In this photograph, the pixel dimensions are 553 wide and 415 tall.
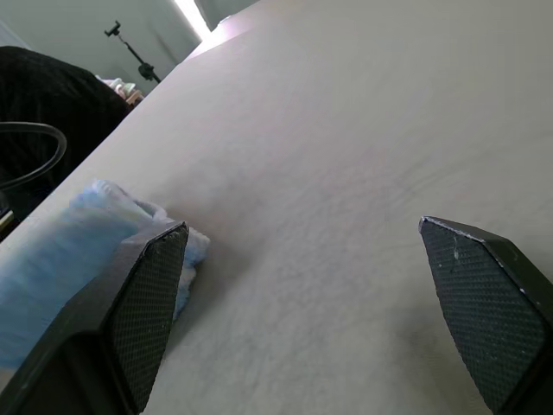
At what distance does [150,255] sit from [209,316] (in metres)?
0.104

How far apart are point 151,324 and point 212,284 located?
0.111 metres

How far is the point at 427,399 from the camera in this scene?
0.092 metres

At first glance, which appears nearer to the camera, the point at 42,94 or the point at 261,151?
the point at 261,151

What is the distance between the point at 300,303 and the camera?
143mm

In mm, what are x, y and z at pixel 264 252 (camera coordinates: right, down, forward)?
(-4, 23, 179)

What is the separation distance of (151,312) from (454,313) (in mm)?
73

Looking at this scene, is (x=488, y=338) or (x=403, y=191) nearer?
(x=488, y=338)

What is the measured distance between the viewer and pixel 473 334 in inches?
2.96

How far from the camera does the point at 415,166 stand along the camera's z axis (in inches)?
6.31

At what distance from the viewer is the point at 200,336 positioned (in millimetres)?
164

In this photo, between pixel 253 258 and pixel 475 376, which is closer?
pixel 475 376

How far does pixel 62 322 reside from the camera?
0.057 metres

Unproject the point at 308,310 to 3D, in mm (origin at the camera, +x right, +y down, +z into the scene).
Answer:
(15, 42, 139)

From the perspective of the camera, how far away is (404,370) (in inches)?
3.97

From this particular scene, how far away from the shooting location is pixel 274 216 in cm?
19.3

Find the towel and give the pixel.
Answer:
(79,243)
